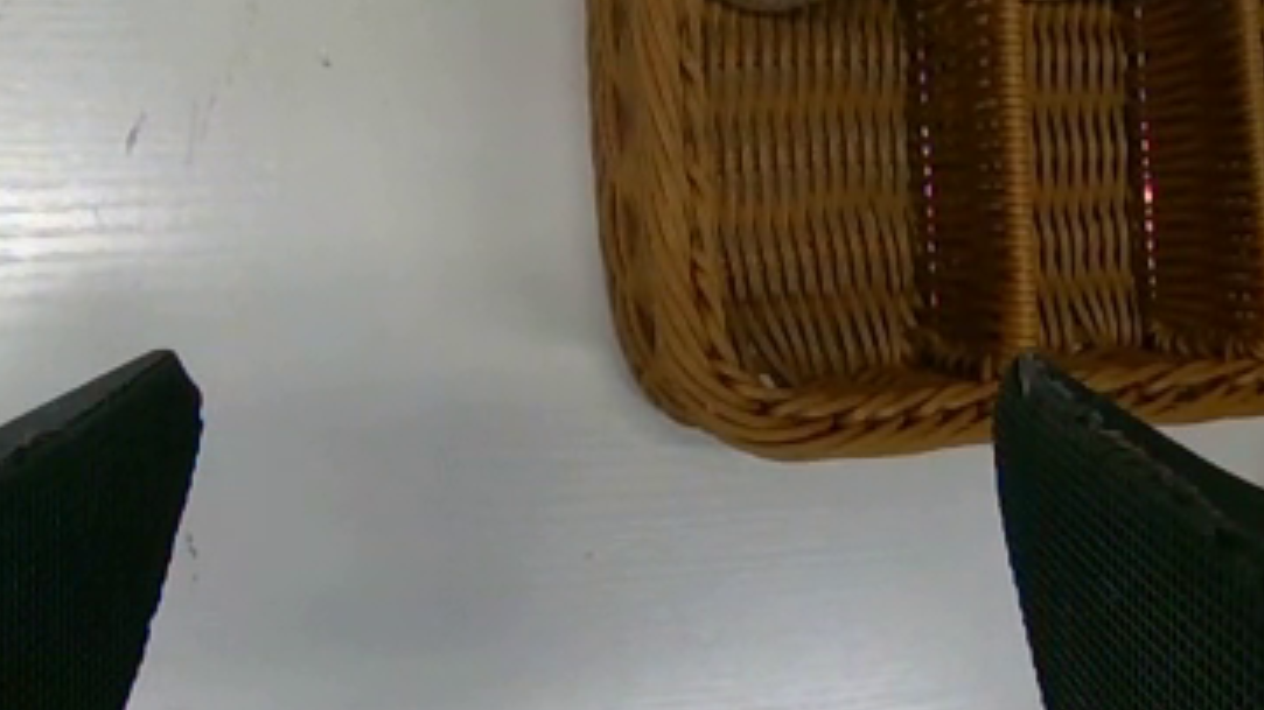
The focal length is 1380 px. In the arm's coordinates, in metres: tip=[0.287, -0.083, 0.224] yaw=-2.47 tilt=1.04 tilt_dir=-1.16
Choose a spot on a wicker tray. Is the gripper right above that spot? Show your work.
Wicker tray: at (1213, 180)
Going straight down, the gripper lands at: (279, 367)
Gap right in the picture ≈ 0.263 m
Gap up in the picture ≈ 0.057 m
Picture right, in the arm's axes = (cos(yaw), sin(yaw)) = (cos(-2.47), sin(-2.47)) = (-0.783, -0.622)
Picture up, in the arm's axes = (-sin(yaw), cos(yaw)) = (0.622, -0.783)
Move = gap right × picture right + gap up × picture up = 0.263 × (-0.783, -0.622) + 0.057 × (0.622, -0.783) = (-0.170, -0.208) m
New position = tip + move = (0.287, -0.083) + (-0.170, -0.208) = (0.117, -0.291) m
Length of the move = √((-0.170)² + (-0.208)²) = 0.269 m
Lined up (within 0.02 m)? 0.269 ≥ 0.02, so no
